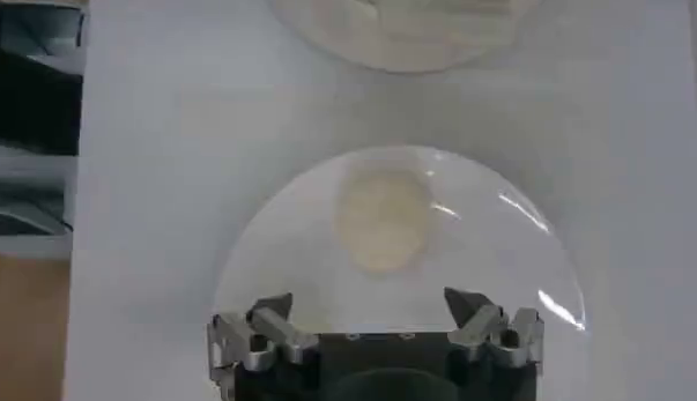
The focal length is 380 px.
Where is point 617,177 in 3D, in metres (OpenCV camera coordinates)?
(0.256, -0.022, 0.352)

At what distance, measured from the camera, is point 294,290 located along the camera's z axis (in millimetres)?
311

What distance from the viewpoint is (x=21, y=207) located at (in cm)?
77.9

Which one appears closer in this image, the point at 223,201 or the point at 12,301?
the point at 223,201

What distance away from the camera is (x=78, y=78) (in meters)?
0.781

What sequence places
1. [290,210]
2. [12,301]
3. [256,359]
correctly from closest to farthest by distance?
[256,359]
[290,210]
[12,301]

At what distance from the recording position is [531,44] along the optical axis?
1.198ft

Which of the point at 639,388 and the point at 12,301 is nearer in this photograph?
the point at 639,388

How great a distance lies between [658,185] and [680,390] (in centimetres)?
18.7

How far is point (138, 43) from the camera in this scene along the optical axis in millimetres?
338

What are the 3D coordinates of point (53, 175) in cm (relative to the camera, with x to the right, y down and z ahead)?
(-61.1, -5.2, 78.1)

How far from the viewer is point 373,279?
0.320 m

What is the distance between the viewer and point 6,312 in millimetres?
1006

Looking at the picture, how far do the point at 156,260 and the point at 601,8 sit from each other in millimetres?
485

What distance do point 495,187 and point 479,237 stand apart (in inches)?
1.77

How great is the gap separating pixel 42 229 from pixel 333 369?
0.913 meters

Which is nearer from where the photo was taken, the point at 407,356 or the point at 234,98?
the point at 407,356

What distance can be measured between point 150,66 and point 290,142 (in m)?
0.141

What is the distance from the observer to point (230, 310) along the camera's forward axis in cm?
29.4

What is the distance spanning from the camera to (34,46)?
0.871 metres

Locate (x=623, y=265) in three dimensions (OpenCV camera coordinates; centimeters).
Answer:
(25.5, 6.0, 34.1)

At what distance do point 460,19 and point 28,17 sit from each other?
1053mm

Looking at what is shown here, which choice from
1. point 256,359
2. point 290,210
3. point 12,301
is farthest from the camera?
point 12,301
